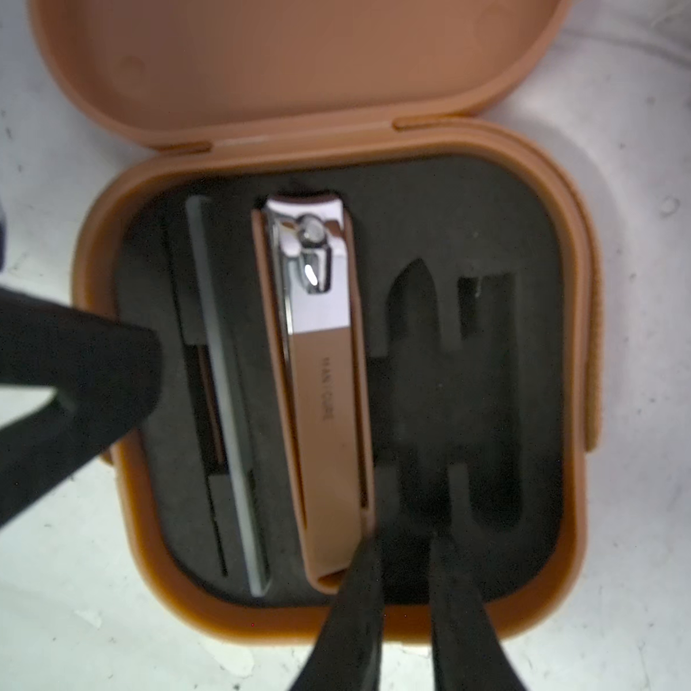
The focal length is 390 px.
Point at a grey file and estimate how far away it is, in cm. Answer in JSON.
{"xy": [225, 390], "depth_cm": 8.8}
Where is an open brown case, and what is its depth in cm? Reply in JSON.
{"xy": [275, 623], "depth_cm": 9.8}
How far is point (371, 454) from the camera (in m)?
0.091
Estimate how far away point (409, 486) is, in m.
0.093
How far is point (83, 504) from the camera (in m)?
0.115
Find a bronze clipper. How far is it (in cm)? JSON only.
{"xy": [329, 390], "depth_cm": 8.3}
